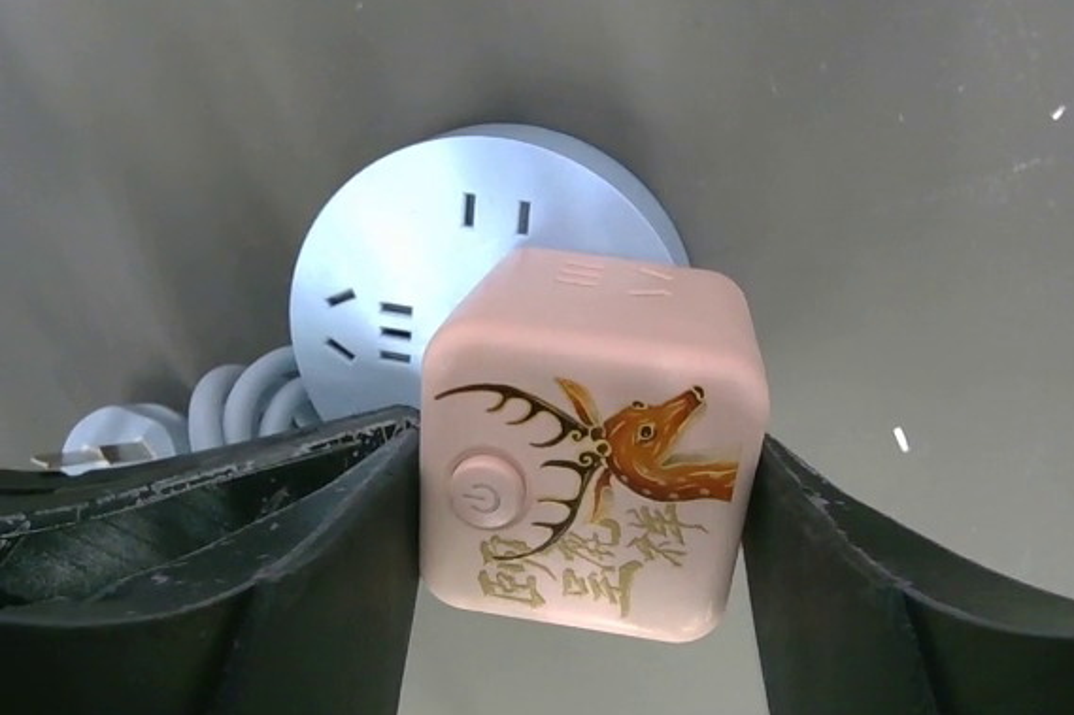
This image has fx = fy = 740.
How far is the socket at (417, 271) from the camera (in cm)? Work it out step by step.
Actual span: about 9.5 cm
Opposite edges: (293, 337), (622, 165)
Apparent span = sqrt((622 - 293)^2 + (337 - 165)^2) = 371 px
Depth = focal length * actual span / apparent span = 740 * 9.5 / 371 = 18.9 cm
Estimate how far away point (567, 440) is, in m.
0.12
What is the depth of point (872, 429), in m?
0.21
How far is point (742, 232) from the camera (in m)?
0.19
